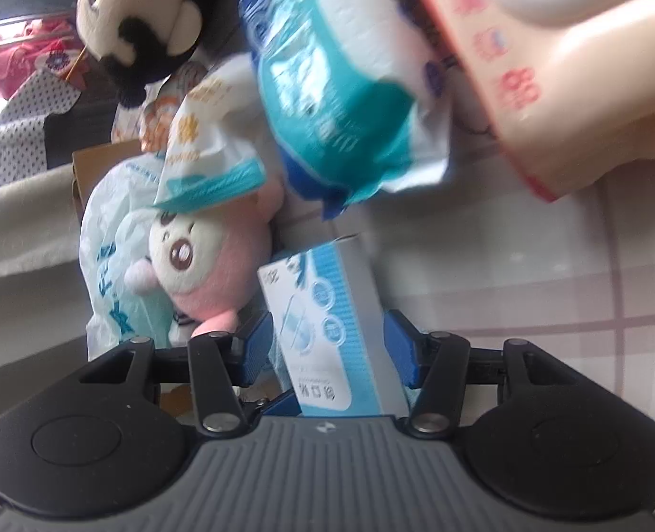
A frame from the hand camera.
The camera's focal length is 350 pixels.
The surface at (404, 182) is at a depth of 11.6 cm.
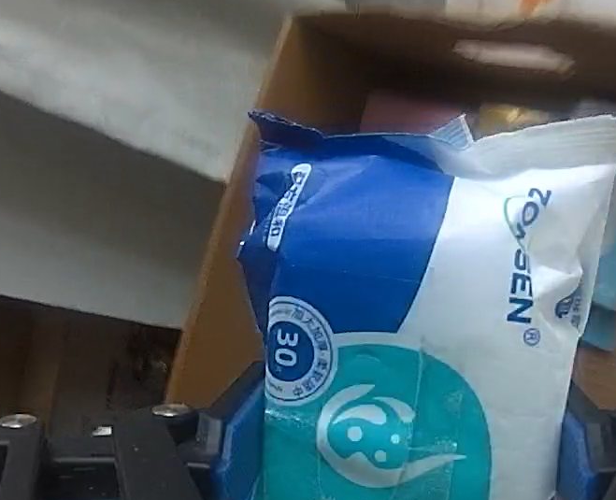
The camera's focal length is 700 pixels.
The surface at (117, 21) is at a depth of 75.9 cm.
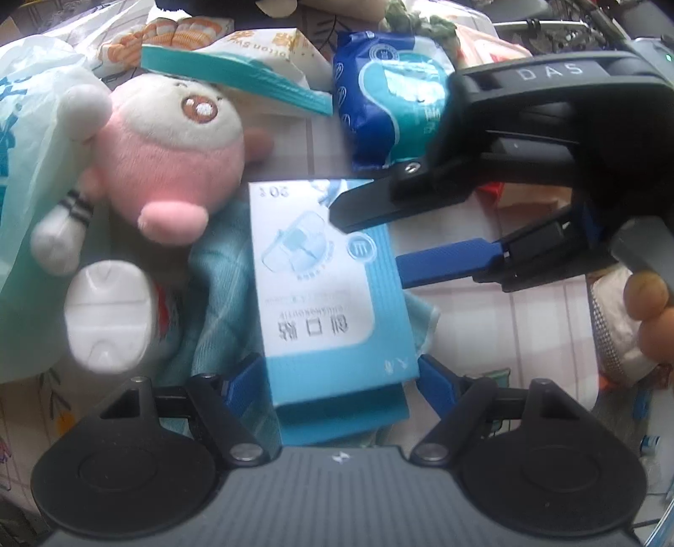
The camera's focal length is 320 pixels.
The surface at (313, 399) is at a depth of 11.9 cm.
